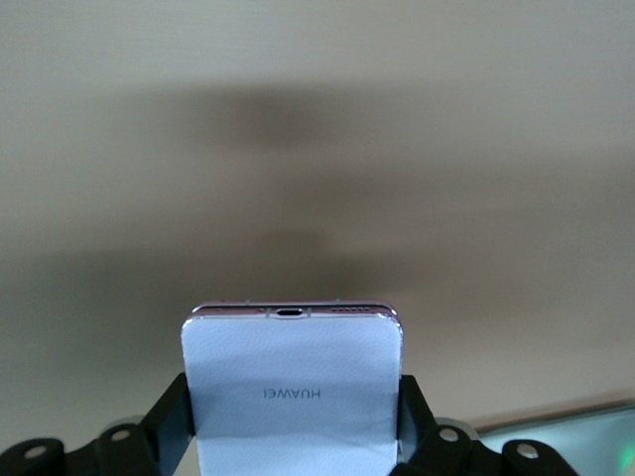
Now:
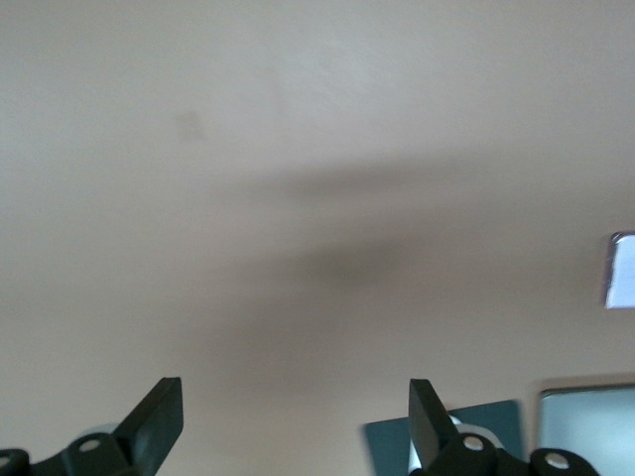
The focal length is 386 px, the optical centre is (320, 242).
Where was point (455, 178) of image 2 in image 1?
[174, 166]
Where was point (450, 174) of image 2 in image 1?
[162, 158]
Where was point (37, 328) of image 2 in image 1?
out of view
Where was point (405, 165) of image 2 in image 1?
[61, 137]
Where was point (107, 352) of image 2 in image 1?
out of view
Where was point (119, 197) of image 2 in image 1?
out of view
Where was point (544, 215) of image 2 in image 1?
[340, 234]
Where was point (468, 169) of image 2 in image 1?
[196, 150]
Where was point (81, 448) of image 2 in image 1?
on the gripper
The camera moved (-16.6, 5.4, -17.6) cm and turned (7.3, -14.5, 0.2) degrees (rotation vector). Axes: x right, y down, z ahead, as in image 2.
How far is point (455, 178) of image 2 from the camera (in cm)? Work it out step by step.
In image 1: (174, 166)
Lens distortion: small
Corrected for the turn = (174, 166) rotated by (-7.3, 14.5, -0.2) degrees = (279, 220)
Shift in x = 279 - 455 = -176 px
Pixels from centre = 279 - 320 = -41 px
Depth = (focal length · move right - pixels from centre · move ahead) / shift = (386 · (-16.6) - (-41) · (-17.6)) / (-176) = (-6407.6 - 721.6) / (-176) = -7129.2 / (-176) = 40.5 cm
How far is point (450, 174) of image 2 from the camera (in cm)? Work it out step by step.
In image 1: (162, 158)
Lens distortion: small
Corrected for the turn = (162, 158) rotated by (-7.3, 14.5, -0.2) degrees = (269, 213)
Shift in x = 269 - 450 = -181 px
Pixels from centre = 269 - 320 = -51 px
Depth = (focal length · move right - pixels from centre · move ahead) / shift = (386 · (-16.6) - (-51) · (-17.6)) / (-181) = (-6407.6 - 897.6) / (-181) = -7305.2 / (-181) = 40.4 cm
